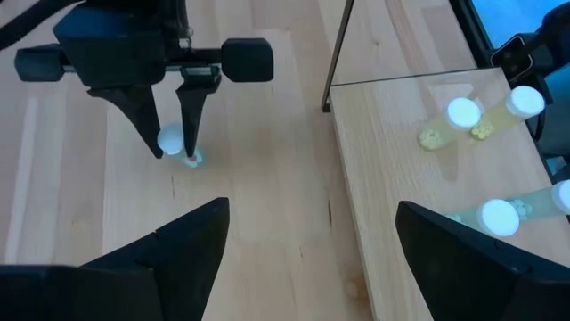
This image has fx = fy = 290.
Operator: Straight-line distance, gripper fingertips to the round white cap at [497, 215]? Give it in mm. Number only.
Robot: 172
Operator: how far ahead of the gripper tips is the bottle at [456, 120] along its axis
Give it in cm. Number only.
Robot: 13.0
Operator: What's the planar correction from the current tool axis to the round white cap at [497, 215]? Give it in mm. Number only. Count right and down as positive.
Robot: (141, 50)
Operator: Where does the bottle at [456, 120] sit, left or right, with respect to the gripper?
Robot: right
